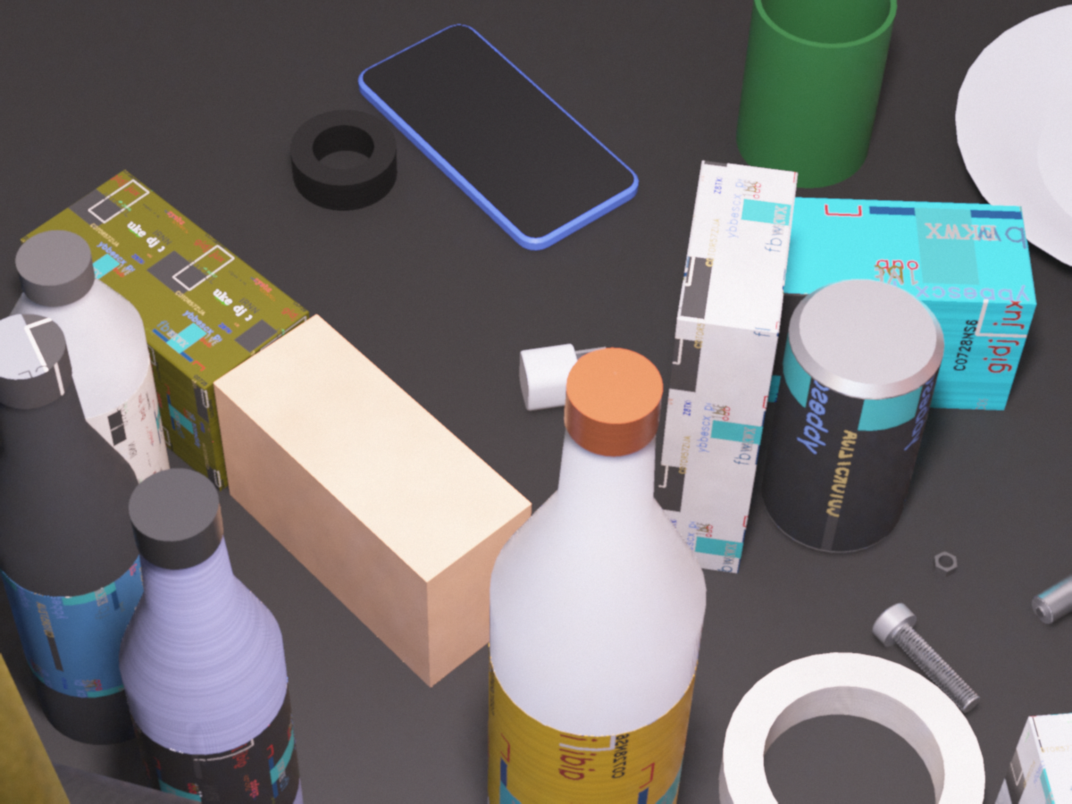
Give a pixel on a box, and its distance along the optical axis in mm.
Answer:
[724, 355], 886 mm

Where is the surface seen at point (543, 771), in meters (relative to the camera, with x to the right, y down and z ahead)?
(0.003, 0.135, 0.808)

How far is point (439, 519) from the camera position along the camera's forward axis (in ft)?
3.010

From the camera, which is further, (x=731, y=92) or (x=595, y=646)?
(x=731, y=92)

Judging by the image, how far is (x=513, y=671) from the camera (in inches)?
30.40

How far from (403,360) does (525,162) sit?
14.1 cm

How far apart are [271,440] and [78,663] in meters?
0.127

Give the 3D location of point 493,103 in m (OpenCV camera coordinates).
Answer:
(-0.023, -0.160, 1.177)

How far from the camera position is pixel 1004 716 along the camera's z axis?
37.83 inches

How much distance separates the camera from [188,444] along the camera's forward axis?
1018 mm

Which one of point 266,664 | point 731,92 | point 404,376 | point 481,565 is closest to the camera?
point 266,664

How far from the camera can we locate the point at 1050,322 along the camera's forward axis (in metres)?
1.101

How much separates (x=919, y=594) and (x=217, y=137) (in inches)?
17.52

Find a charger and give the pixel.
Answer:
[547, 374]

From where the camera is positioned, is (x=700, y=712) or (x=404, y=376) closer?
(x=700, y=712)

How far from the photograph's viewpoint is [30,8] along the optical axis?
4.028 feet

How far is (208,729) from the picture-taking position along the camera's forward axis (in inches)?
31.40

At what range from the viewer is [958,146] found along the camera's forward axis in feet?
3.859

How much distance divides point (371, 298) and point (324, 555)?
175mm
